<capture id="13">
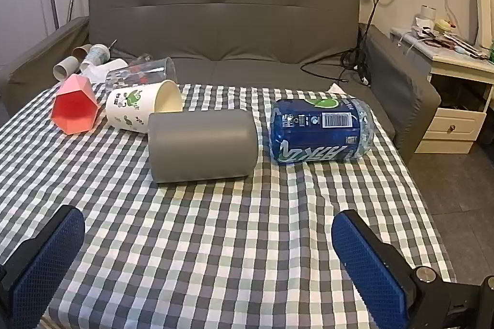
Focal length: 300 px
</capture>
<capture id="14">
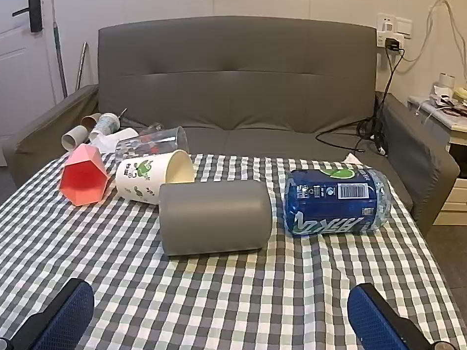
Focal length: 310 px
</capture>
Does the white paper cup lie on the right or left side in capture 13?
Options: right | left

left

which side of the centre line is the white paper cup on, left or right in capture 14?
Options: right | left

left

